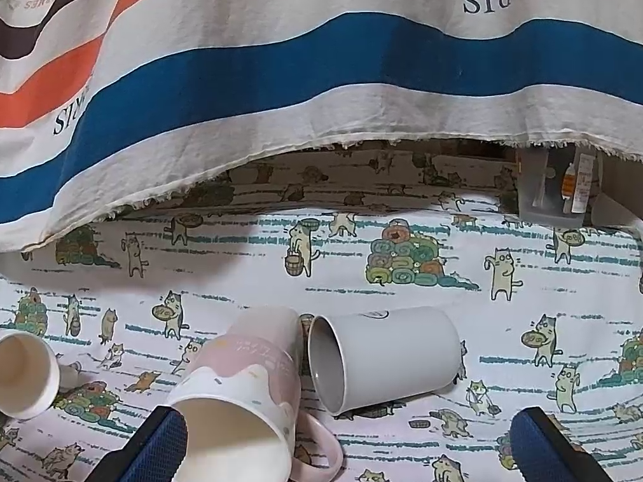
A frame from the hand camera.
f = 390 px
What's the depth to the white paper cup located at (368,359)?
about 28.4 centimetres
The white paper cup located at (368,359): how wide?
about 7.1 centimetres
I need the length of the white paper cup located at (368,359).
about 13.2 centimetres
